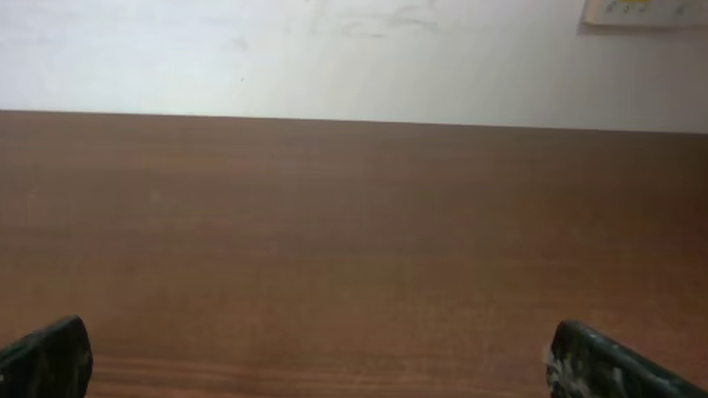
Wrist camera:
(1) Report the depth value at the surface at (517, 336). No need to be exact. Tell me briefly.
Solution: Estimated at 33 cm.
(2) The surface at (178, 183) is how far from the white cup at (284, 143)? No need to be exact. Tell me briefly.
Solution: I can't find the white cup in this picture.
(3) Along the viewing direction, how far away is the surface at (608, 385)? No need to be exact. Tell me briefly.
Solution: Maybe 8 cm.
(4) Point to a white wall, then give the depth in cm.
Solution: (293, 10), 55 cm
